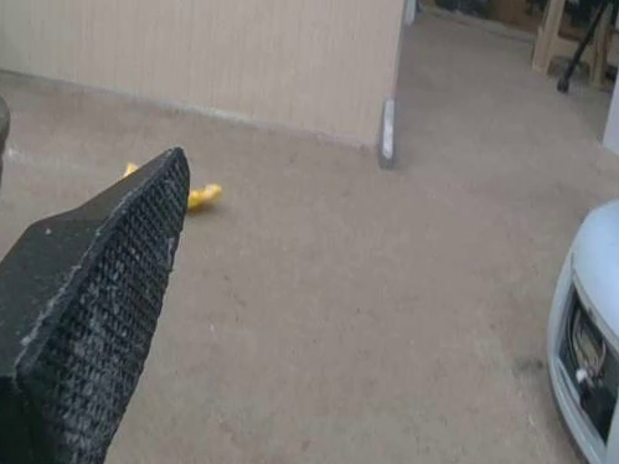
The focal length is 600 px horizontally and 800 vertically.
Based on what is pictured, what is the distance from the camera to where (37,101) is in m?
1.57

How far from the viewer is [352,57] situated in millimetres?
1604

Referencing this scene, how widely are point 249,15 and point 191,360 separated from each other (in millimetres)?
875

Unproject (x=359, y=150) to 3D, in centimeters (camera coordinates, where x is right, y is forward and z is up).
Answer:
(14.4, 172.0, 17.5)

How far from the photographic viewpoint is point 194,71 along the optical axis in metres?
1.66

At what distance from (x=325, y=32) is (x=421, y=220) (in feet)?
1.54

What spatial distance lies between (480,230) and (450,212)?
3.38 inches

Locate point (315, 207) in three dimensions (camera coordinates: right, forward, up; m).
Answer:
(0.017, 1.375, 0.043)

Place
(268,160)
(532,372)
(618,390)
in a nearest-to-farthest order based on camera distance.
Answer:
(618,390)
(532,372)
(268,160)

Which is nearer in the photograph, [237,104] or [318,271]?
[318,271]

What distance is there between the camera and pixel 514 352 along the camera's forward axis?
1053 mm

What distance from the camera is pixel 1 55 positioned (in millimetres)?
1688

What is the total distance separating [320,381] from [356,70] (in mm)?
869

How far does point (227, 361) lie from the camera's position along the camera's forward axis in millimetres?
916

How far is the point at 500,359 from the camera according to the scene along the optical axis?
1034mm

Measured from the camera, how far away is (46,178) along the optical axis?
126.4 cm

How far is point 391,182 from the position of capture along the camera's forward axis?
1562 mm

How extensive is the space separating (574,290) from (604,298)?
0.10 meters

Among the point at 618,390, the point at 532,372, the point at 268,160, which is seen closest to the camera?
the point at 618,390

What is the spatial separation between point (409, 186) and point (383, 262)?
380mm

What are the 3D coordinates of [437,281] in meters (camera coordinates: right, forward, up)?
(0.257, 1.201, -0.073)

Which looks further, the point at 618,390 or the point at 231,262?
the point at 231,262

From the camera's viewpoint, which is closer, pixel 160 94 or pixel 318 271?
pixel 318 271
